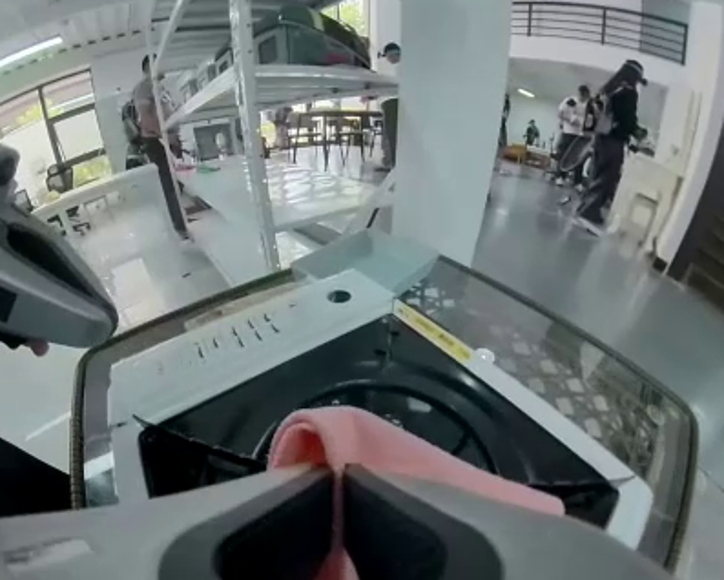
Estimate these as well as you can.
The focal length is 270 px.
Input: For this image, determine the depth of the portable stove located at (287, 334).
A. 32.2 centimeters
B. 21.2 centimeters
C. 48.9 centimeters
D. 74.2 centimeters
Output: B
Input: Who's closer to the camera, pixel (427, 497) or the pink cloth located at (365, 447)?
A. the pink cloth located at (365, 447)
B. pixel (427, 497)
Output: B
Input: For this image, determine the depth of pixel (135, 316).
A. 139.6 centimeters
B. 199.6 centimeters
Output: A
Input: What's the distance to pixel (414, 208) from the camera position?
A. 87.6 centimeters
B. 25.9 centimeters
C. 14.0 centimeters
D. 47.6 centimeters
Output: A
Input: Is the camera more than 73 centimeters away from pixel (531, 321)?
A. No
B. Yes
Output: A
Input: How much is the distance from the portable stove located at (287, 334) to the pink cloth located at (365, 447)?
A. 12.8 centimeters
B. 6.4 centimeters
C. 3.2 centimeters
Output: A
